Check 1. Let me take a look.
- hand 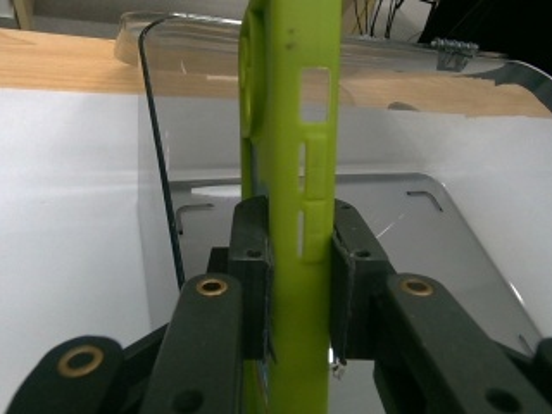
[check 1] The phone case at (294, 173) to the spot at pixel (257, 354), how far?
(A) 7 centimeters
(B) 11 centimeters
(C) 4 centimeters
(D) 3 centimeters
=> C
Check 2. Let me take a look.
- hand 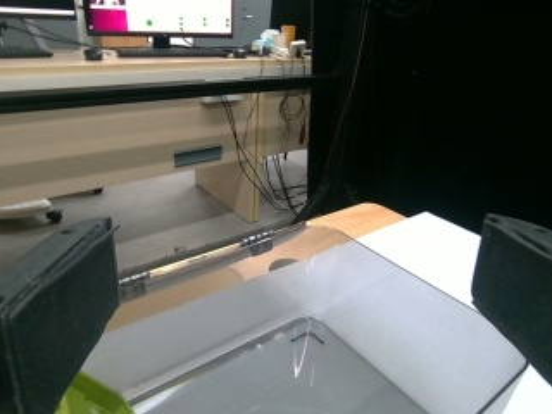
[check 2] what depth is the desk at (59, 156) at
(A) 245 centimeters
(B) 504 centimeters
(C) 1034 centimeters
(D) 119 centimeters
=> D
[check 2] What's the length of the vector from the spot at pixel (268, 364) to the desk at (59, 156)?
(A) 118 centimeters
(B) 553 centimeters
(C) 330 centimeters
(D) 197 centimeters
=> A
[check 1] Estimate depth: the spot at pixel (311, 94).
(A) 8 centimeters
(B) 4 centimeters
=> A
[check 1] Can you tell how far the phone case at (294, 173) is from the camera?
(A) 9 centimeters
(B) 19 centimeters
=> A
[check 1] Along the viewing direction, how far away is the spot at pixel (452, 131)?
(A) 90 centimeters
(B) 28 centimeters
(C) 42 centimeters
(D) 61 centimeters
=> B
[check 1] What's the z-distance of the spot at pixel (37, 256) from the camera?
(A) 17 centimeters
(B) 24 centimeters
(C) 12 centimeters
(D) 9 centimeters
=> A
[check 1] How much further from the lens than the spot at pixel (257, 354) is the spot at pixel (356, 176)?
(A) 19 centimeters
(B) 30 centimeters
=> A
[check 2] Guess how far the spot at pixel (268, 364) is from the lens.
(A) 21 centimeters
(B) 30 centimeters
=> B
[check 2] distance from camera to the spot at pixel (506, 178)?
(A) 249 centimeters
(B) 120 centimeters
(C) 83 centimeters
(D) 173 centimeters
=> B
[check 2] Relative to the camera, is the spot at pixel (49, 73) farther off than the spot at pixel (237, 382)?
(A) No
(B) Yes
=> B
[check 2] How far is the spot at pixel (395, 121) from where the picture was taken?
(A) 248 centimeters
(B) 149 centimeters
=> B
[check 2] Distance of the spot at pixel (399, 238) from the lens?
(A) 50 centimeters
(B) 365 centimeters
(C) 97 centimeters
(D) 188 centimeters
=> A
